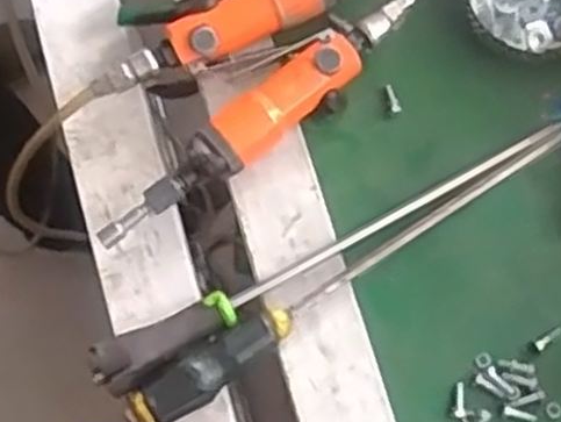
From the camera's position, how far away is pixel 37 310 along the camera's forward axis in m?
1.376

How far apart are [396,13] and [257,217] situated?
0.179 meters

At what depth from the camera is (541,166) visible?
24.83 inches

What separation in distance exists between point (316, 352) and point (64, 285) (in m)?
0.841

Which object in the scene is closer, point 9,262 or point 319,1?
point 319,1

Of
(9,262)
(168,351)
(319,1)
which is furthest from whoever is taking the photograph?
(9,262)

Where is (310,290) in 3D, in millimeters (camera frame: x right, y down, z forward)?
(21, 54, 613)

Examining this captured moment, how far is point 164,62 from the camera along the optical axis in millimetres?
644

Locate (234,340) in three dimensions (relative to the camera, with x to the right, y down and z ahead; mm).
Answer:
(-30, 84, 591)

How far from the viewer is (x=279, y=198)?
64.1 cm

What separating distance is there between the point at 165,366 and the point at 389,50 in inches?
10.94

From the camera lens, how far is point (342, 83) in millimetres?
639

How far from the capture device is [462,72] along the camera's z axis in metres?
0.653

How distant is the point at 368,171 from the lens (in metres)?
0.642

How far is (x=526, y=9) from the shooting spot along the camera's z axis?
2.149 feet

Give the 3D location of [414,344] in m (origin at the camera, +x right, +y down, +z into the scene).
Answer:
(0.092, 0.092, 0.615)

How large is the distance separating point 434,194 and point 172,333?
205mm

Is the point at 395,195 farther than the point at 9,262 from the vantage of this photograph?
No

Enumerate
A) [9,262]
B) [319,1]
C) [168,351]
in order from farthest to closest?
[9,262] > [319,1] > [168,351]

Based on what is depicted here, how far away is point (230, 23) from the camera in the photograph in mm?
645

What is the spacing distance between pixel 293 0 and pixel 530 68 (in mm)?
180

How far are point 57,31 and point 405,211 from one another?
0.968 feet

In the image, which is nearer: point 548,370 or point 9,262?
point 548,370
